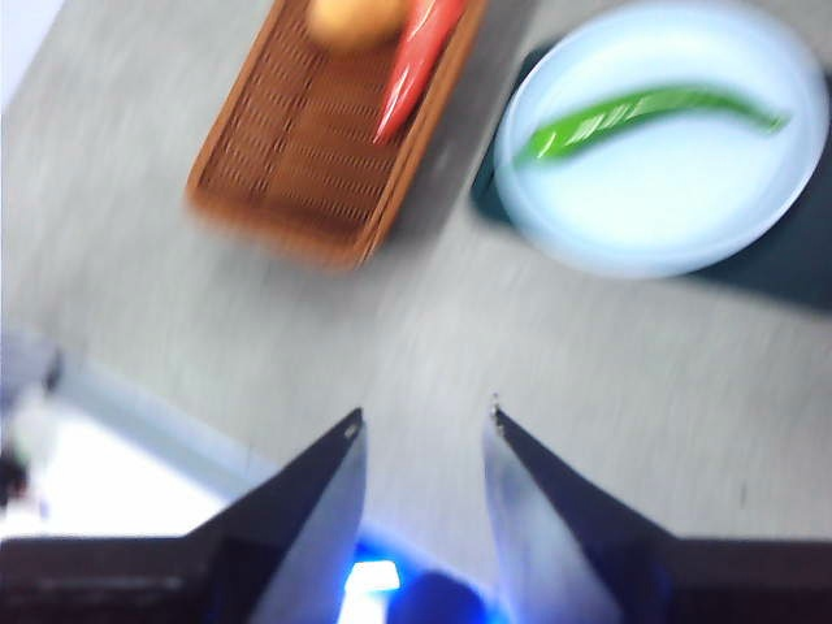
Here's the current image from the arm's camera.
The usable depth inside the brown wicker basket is 52 millimetres.
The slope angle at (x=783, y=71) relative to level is 48°.
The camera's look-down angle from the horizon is 63°.
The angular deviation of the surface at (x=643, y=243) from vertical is 86°.
